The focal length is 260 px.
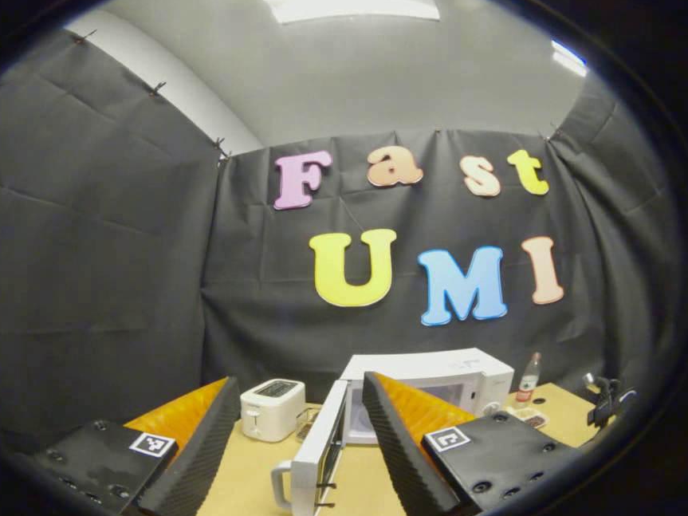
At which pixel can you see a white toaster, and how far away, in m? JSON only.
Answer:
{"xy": [273, 408], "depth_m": 0.550}

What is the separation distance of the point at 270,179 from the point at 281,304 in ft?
2.374

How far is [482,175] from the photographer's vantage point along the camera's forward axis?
1071 millimetres

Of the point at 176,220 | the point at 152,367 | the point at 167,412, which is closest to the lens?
the point at 167,412

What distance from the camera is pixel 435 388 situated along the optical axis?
55.3 cm

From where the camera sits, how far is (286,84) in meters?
1.886

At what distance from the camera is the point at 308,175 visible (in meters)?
1.196

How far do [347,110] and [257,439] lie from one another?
2.883m

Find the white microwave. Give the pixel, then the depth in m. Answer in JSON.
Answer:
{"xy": [462, 374], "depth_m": 0.515}

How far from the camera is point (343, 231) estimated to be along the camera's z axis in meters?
1.066

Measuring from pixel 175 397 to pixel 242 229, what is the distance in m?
0.911

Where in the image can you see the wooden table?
(255,482)

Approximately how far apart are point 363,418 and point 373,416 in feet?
1.716

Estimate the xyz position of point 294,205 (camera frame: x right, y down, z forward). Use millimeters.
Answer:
(-227, -283, 1158)

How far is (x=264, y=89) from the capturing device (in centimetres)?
193.2

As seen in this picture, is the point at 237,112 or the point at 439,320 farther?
the point at 237,112

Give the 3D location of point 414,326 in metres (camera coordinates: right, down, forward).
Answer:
(0.276, 0.290, 0.916)

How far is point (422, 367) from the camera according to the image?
62.1cm

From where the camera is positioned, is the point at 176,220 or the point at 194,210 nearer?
the point at 176,220

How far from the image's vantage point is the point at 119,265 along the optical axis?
1.983 ft
